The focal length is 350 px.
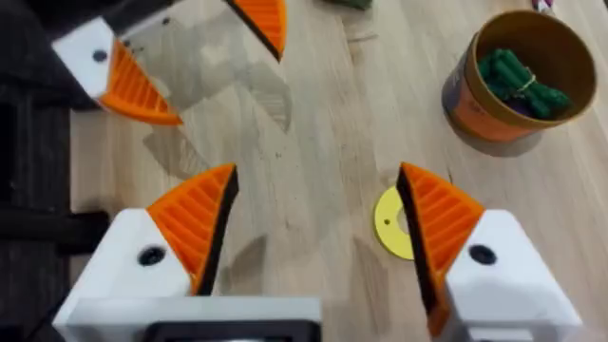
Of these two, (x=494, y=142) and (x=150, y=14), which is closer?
(x=150, y=14)

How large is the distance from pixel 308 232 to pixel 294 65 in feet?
0.724

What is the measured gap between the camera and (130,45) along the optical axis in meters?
0.453

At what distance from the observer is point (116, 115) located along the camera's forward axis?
42.4 cm

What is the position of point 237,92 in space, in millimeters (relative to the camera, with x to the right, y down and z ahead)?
(-91, -94, 445)

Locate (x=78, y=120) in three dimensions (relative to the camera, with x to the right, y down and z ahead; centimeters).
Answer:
(-27.7, -5.5, 41.9)

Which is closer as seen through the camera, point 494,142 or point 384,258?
point 384,258

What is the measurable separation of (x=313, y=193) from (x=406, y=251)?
0.404 feet

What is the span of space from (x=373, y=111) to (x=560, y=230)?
0.271 metres

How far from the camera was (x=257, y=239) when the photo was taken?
0.394 m

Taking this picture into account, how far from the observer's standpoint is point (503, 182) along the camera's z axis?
43.8cm

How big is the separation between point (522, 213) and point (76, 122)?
0.554m

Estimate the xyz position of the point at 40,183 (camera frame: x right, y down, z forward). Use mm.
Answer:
(-912, 62, 1182)

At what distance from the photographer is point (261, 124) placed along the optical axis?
43.5cm

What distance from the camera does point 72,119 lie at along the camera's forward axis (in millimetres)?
418

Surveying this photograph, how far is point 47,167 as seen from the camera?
1199 millimetres

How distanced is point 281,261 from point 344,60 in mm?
275

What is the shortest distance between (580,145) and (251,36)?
0.464 meters

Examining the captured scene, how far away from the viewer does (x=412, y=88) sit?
46.6cm

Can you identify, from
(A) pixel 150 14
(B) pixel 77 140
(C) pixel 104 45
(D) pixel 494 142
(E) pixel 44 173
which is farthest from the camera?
(E) pixel 44 173

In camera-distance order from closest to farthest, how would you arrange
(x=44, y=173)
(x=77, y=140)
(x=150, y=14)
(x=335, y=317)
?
1. (x=150, y=14)
2. (x=335, y=317)
3. (x=77, y=140)
4. (x=44, y=173)

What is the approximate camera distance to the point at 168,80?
1.455 ft

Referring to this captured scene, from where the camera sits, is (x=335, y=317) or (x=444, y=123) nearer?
(x=335, y=317)
